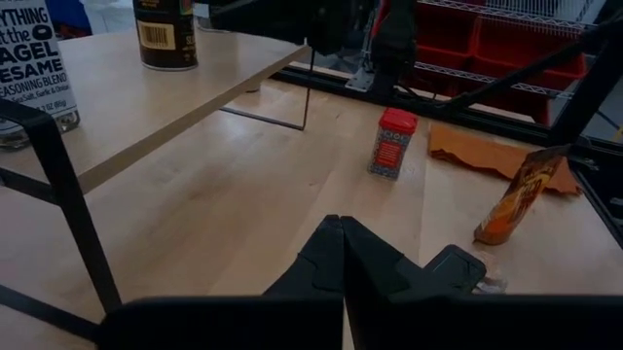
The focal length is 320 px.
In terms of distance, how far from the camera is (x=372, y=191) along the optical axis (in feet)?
1.347

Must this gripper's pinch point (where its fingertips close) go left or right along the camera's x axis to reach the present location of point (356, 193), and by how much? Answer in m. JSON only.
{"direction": "right", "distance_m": 0.045}

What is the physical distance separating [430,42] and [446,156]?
1696mm

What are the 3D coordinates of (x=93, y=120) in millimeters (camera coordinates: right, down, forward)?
(-129, -34, 183)

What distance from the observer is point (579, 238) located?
1.265ft

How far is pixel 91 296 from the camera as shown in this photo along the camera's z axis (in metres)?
0.242

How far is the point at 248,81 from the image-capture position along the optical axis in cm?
28.4

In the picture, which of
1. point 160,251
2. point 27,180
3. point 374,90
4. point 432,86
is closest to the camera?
point 27,180

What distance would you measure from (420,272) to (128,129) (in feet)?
0.593

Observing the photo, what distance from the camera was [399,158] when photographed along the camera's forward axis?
1.380 ft

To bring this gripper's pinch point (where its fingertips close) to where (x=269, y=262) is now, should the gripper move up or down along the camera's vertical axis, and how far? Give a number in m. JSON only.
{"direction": "down", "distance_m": 0.060}

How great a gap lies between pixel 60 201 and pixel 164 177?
0.248 metres

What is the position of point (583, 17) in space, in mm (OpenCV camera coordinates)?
(1725, -1026, 1997)

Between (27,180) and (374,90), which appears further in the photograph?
(374,90)

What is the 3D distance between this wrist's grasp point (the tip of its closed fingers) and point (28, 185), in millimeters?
143

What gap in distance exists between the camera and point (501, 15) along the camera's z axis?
1.700 meters

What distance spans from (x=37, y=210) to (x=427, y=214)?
42.2cm

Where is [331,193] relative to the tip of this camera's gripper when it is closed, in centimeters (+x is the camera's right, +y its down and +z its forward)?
(1.2, 0.1, 28.5)

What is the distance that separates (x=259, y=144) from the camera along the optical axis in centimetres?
47.4

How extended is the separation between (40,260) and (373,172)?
0.372 m

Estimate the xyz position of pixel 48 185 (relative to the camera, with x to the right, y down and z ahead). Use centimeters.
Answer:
(-11.7, 0.3, 13.8)

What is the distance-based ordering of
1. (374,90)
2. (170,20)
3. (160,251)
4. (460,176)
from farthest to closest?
1. (374,90)
2. (460,176)
3. (160,251)
4. (170,20)

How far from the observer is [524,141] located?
60.8 cm

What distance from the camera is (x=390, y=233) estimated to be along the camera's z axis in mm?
348

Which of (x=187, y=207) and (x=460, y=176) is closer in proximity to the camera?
(x=187, y=207)

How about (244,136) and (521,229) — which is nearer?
(521,229)
